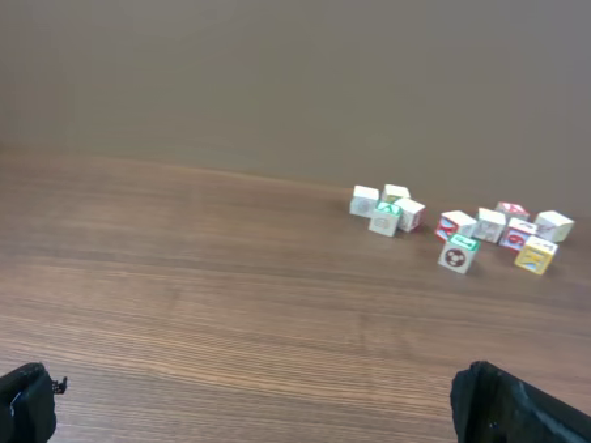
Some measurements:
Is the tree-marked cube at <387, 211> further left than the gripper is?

nope

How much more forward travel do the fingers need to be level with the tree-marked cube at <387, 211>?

Around 39.9 centimeters to go.

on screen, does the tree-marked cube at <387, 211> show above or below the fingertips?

The tree-marked cube at <387, 211> appears above the fingertips in the photo.

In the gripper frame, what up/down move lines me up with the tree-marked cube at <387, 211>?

The gripper should go 12.4 centimeters down.

